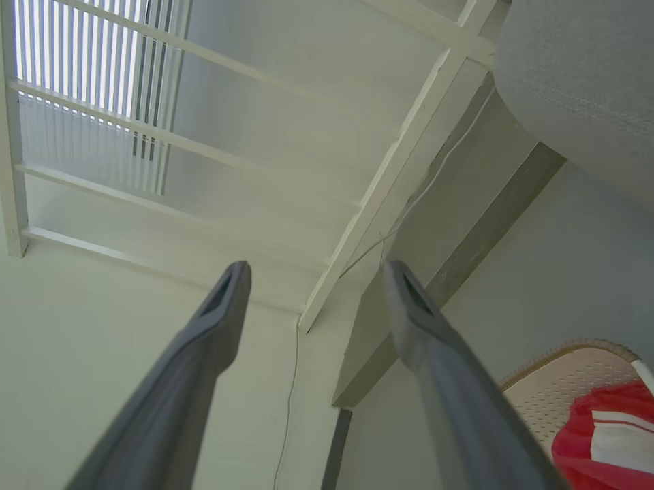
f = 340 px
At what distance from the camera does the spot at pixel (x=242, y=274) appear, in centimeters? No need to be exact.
The spot at pixel (x=242, y=274) appears at a camera distance of 10 cm.
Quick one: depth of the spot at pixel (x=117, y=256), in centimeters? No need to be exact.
The distance between the lens and the spot at pixel (x=117, y=256) is 85 cm.
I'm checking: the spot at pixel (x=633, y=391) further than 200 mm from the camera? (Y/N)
Y
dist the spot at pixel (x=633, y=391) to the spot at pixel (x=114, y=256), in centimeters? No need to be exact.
Between the spot at pixel (x=633, y=391) and the spot at pixel (x=114, y=256), the distance is 102 cm.
